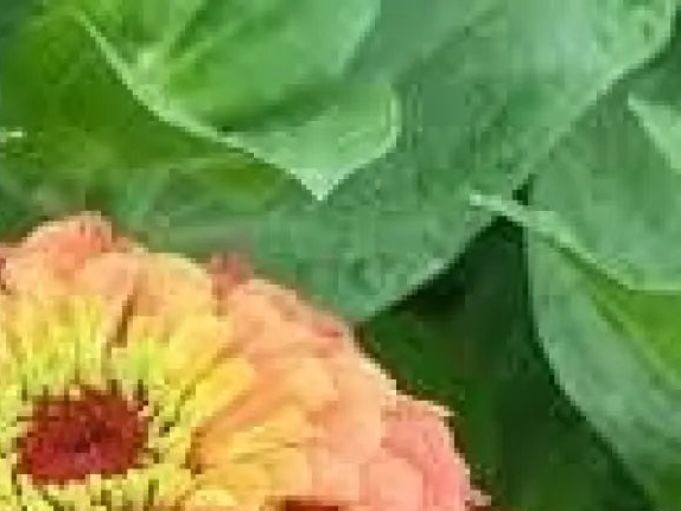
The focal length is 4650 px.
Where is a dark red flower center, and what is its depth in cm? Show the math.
Location: (82, 438)
Endpoints: (18, 453), (144, 422)
Apparent size = √((144 - 18)² + (453 - 422)²) = 130 px
Physical size ≈ 1.4 cm
Distance from the camera = focal length × physical size / apparent size = 4650 × 1.4 / 130 = 50.1 cm
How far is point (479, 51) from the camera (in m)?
0.57
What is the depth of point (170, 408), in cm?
51.7
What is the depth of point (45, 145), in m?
0.55
